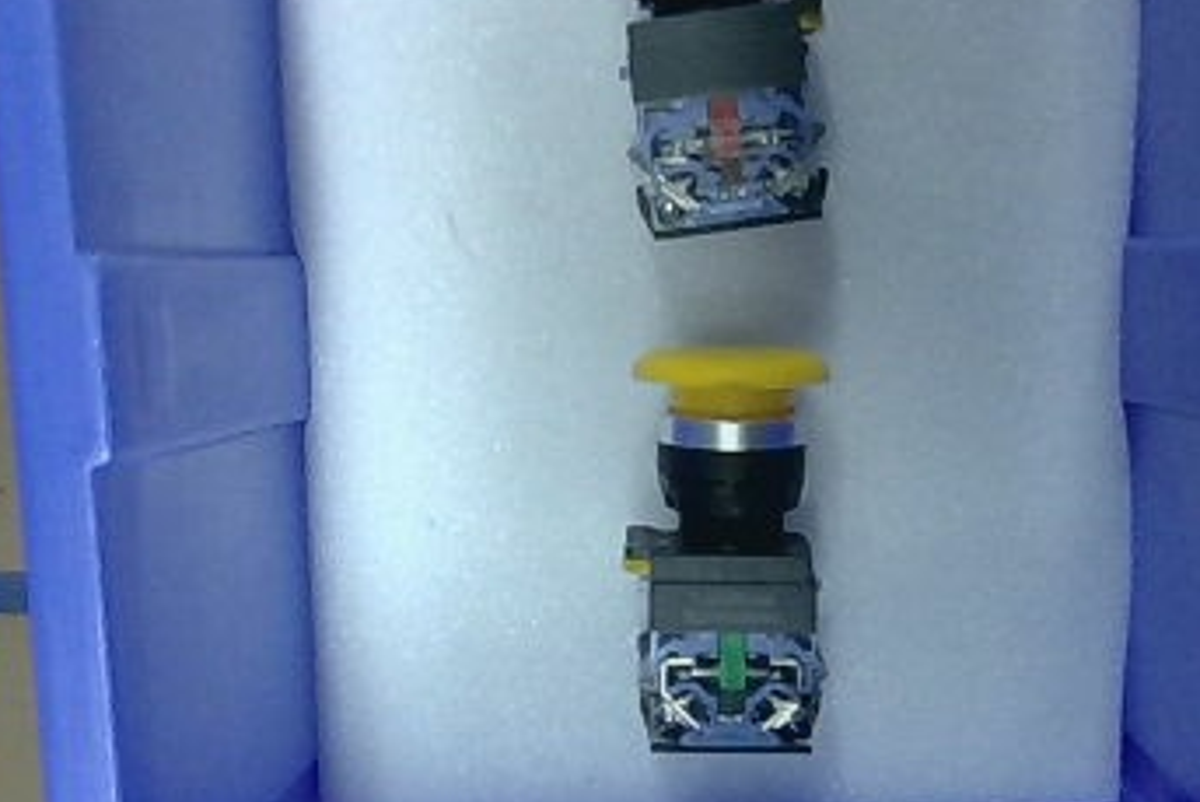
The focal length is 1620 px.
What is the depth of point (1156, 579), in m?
0.323
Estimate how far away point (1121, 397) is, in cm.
33.8
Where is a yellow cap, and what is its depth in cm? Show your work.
Position in the image: (715, 379)
Opposite edges: (662, 383), (820, 383)
Size in the image = 820 - 662 = 158 px
Physical size ≈ 3.0 cm
Depth = focal length × physical size / size in the image = 1620 × 3.0 / 158 = 30.8 cm
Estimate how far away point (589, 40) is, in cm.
32.7
